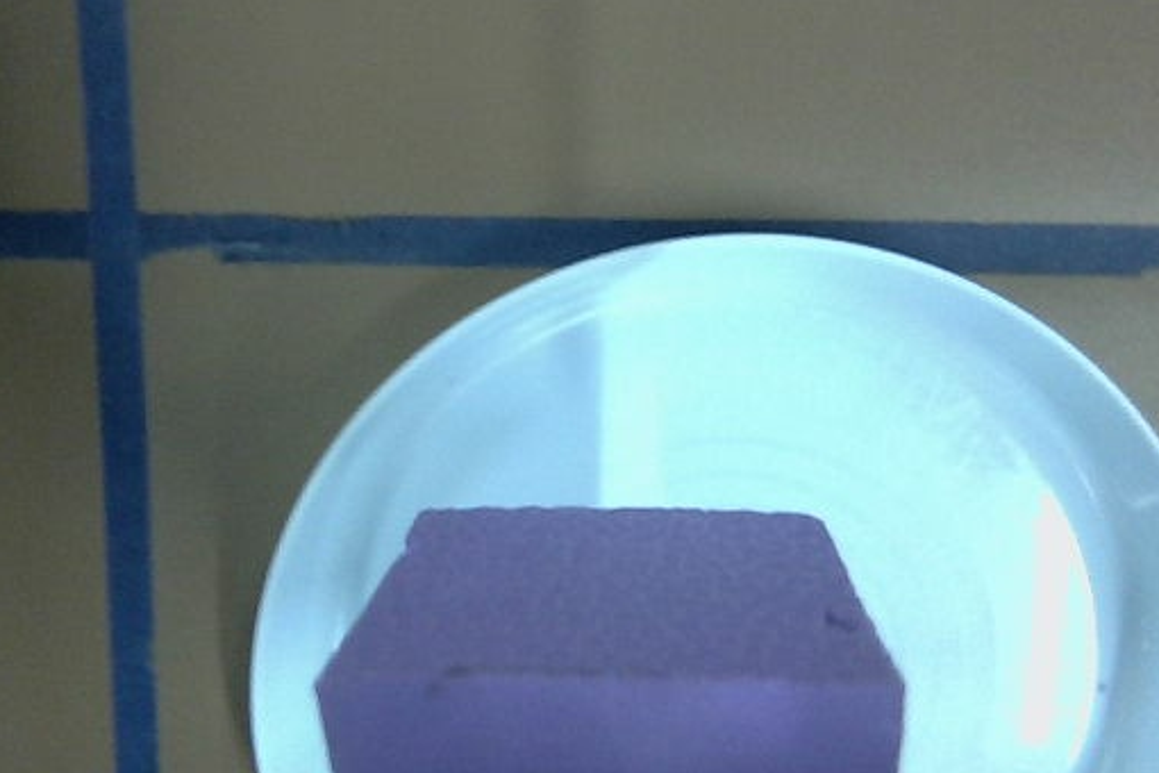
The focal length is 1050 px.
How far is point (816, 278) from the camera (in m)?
0.212
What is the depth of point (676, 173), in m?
0.211
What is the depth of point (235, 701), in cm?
24.2
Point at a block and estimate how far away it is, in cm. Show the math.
Pixel: (596, 715)
Edges: (321, 713), (901, 713)
Apparent span = 901 - 321 = 580 px
Actual span ~ 6.0 cm
Distance = focal length * actual span / apparent span = 1050 * 6.0 / 580 = 10.9 cm
